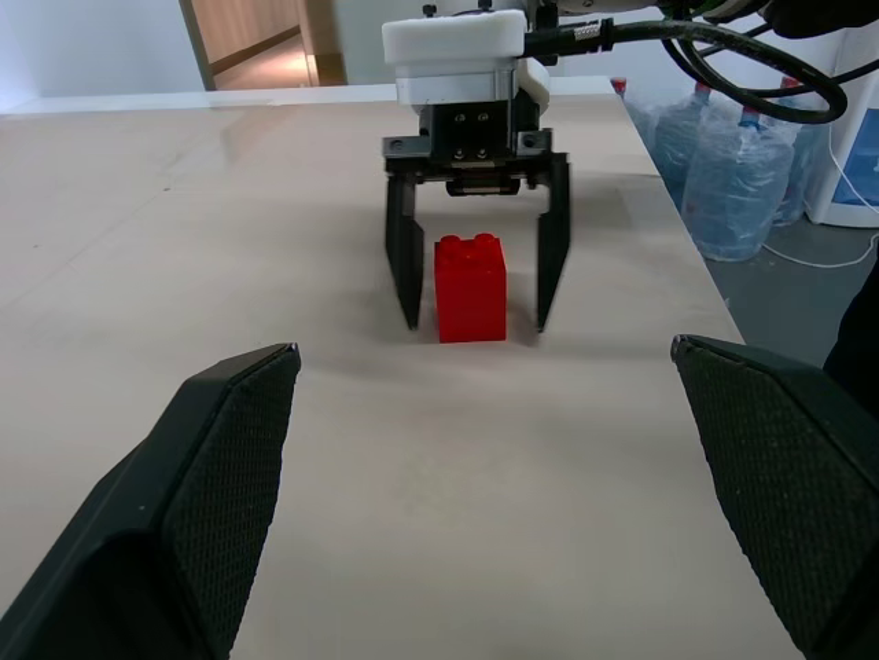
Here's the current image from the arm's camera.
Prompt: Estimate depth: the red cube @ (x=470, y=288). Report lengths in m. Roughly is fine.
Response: 0.23 m from the camera.

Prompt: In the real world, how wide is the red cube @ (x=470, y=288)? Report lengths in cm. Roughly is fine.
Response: The red cube @ (x=470, y=288): about 3 cm.

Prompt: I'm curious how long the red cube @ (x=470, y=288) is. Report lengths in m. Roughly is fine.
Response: Around 0.05 m, longest side.

